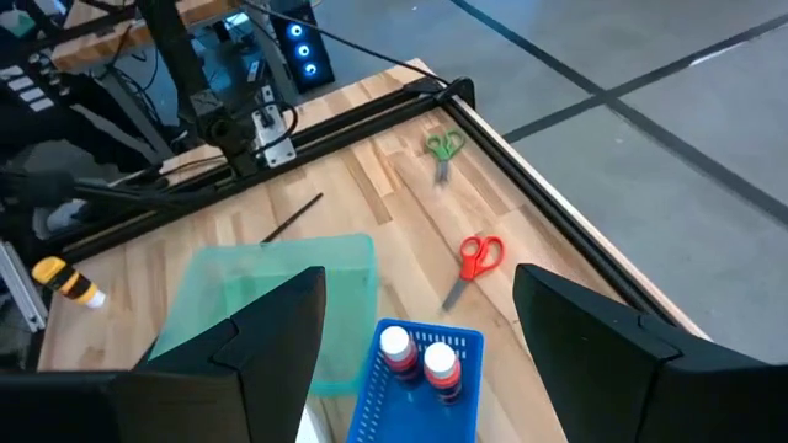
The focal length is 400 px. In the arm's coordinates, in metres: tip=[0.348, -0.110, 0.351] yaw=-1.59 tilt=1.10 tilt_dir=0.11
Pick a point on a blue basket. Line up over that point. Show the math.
Blue basket: at (413, 393)
Where the gripper would land: below the picture
Gap right in the picture ≈ -0.074 m
Gap up in the picture ≈ 0.091 m
Picture right, in the arm's axes = (cos(yaw), sin(yaw)) = (cos(-1.59), sin(-1.59)) = (-0.019, -1.000)
Picture up, in the arm's axes = (-sin(yaw), cos(yaw)) = (1.000, -0.019)
Move = gap right × picture right + gap up × picture up = -0.074 × (-0.019, -1.000) + 0.091 × (1.000, -0.019) = (0.092, 0.072) m
Goal = tip + move = (0.348, -0.110) + (0.092, 0.072) = (0.440, -0.038) m
Distance to move = √(0.092² + 0.072²) = 0.117 m
Already lined up (within 0.02 m)? 0.117 ≥ 0.02, so no
